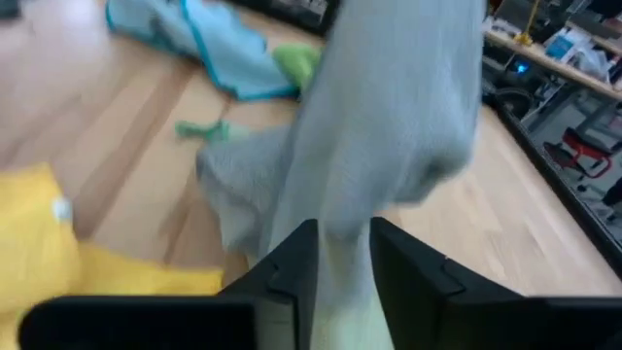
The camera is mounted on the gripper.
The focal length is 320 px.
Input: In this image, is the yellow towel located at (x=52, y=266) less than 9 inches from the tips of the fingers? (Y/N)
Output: Y
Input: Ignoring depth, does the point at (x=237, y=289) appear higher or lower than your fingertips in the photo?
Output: lower
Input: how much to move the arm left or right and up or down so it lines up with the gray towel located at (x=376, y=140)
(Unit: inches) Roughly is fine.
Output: 0 right, 1 up
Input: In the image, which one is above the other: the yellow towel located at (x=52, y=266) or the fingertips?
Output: the fingertips
